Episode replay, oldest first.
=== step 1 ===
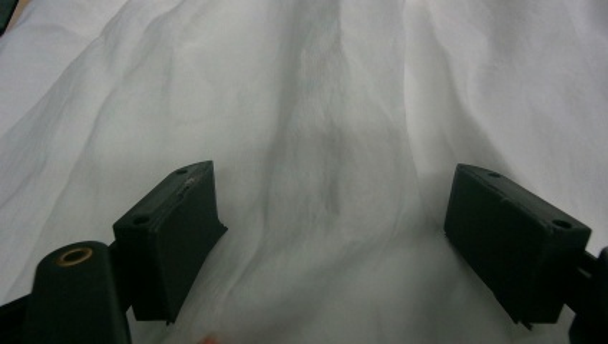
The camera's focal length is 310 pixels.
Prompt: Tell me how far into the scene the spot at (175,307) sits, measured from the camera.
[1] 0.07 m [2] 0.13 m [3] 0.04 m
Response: 1

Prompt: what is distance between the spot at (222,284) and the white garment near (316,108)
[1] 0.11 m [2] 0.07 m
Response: 2

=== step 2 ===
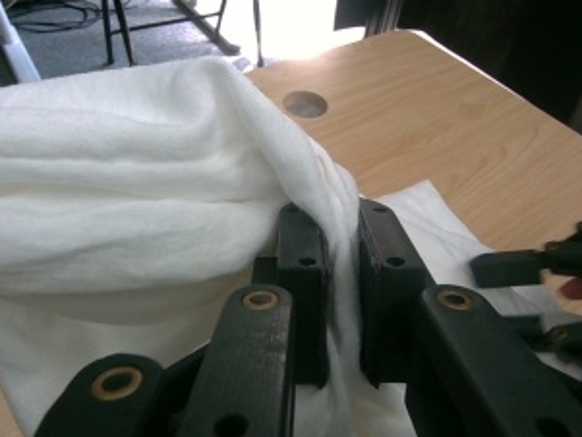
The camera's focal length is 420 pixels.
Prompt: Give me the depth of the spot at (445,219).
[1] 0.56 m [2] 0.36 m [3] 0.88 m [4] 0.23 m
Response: 2

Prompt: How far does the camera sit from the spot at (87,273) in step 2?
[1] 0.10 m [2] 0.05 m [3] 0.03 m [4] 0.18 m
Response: 1

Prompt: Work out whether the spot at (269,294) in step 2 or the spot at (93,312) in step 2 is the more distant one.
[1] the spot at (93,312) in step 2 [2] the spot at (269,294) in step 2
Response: 1

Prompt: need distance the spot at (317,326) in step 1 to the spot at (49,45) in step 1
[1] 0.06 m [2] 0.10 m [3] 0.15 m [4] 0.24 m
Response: 3

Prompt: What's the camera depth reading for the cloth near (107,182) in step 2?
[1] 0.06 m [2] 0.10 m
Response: 2

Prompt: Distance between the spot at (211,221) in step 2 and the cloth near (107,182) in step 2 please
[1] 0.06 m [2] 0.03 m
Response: 2

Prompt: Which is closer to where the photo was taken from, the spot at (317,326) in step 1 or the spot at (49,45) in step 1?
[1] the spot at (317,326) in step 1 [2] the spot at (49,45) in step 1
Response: 1

